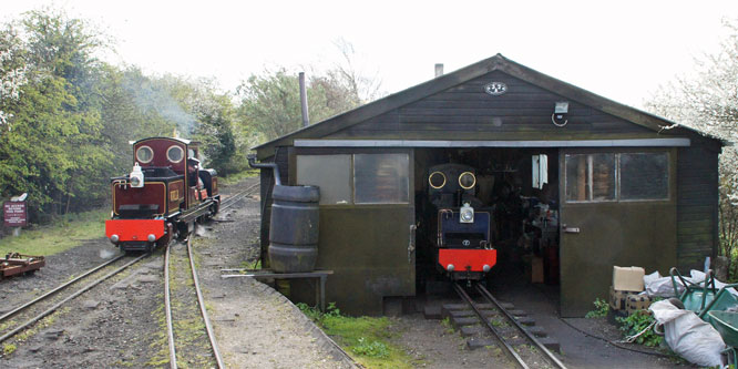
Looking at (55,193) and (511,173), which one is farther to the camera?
(55,193)

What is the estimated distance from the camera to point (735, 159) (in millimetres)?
9359

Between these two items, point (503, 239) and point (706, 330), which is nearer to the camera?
point (706, 330)

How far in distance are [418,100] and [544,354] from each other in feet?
14.9

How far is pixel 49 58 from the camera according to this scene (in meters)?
19.2

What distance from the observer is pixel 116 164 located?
72.0 feet

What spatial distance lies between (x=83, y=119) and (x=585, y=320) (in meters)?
16.8

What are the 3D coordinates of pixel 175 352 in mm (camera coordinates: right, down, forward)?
(-2122, 1849, 5984)

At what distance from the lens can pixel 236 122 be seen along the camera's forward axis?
3597 cm

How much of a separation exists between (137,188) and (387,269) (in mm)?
6915

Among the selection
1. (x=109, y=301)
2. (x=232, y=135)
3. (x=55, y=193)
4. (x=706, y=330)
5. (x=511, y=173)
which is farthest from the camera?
(x=232, y=135)

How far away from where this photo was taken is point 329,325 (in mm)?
8438

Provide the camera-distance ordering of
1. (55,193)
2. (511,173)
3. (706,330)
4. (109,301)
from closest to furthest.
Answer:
(706,330)
(109,301)
(511,173)
(55,193)

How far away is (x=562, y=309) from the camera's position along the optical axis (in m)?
9.23

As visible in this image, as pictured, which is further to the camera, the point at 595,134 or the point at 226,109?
the point at 226,109

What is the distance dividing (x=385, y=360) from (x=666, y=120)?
6.08 metres

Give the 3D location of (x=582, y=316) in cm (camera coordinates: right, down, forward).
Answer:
(361, 223, 923)

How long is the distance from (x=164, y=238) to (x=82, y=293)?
4.64 metres

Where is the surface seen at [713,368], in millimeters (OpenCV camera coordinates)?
(3951, 2112, 6262)

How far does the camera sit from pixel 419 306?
9734mm

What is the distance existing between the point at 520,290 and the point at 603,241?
2165 mm

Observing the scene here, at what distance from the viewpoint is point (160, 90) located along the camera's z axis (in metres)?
29.4

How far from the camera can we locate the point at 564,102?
30.5 feet
